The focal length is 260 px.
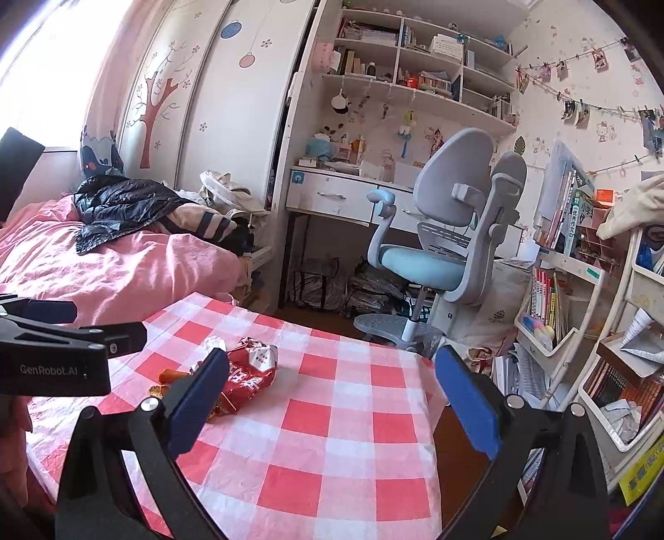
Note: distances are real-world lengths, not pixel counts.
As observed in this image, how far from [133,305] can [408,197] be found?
43.84 inches

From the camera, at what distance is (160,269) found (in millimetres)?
512

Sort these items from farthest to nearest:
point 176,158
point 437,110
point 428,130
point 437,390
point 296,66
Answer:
point 428,130
point 437,110
point 176,158
point 296,66
point 437,390

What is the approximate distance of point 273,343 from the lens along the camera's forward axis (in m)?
0.43

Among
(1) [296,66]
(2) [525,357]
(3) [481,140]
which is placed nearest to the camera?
(3) [481,140]

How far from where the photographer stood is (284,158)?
103.2 cm

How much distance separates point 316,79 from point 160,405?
149.8 centimetres

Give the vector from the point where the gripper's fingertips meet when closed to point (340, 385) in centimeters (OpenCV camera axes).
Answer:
(1.2, 11.9, 22.6)

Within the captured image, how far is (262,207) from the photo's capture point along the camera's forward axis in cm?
107.8

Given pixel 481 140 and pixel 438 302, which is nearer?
pixel 481 140

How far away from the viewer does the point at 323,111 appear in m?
1.35

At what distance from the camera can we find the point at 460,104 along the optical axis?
1089mm

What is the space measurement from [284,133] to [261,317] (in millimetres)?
878

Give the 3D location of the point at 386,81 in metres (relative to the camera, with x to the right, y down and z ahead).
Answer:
(0.313, -1.140, 1.125)

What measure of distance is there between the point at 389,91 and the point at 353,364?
4.862 ft

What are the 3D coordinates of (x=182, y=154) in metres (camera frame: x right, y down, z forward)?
(-0.820, -0.686, 1.110)

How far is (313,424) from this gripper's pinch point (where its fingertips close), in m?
0.21

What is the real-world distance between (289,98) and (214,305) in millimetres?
1020

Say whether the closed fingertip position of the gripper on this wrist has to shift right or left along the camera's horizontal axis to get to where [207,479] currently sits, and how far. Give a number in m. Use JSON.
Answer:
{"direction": "left", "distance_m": 0.123}

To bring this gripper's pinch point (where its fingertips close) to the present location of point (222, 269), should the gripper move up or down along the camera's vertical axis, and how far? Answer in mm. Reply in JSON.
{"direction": "up", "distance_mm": 63}

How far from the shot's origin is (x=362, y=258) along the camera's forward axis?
1.66 metres

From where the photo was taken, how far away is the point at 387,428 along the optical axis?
0.28 metres

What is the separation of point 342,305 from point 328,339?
1.04 m

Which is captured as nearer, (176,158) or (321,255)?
(176,158)

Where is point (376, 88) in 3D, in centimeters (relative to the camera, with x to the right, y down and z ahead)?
(25.8, -110.9, 116.8)

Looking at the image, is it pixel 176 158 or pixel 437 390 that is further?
pixel 176 158

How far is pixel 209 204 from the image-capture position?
0.96 metres
